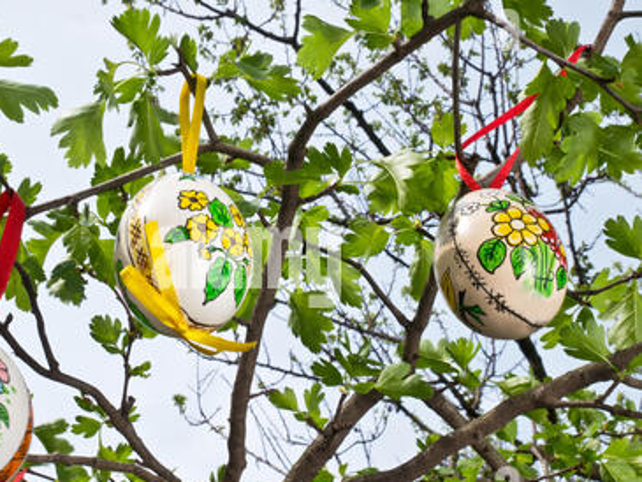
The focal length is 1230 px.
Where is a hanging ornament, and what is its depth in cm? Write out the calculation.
Pixel: (498, 254)
Edge pixels: (495, 120), (505, 338)
Apparent size = √((505 - 495)² + (338 - 120)²) = 218 px
Real size ≈ 7.8 cm
Distance = focal length × real size / apparent size = 1230 × 7.8 / 218 = 44.0 cm
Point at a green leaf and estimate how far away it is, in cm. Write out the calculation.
Pixel: (542, 113)
Edge pixels: (530, 162), (553, 74)
Apparent size = √((553 - 530)² + (162 - 74)²) = 91 px
Real size ≈ 3.3 cm
Distance = focal length × real size / apparent size = 1230 × 3.3 / 91 = 44.6 cm
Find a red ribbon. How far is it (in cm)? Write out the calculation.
Pixel: (498, 124)
Edge pixels: (466, 185), (579, 46)
Apparent size = √((579 - 466)² + (185 - 46)²) = 179 px
Real size ≈ 6.7 cm
Distance = focal length × real size / apparent size = 1230 × 6.7 / 179 = 46.0 cm
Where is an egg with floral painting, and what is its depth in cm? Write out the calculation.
Pixel: (187, 248)
Edge pixels: (159, 178), (217, 328)
Apparent size = √((217 - 159)² + (328 - 178)²) = 161 px
Real size ≈ 5.3 cm
Distance = focal length × real size / apparent size = 1230 × 5.3 / 161 = 40.5 cm
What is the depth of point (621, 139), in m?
0.497
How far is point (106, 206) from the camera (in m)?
0.533
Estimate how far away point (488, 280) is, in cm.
43.6
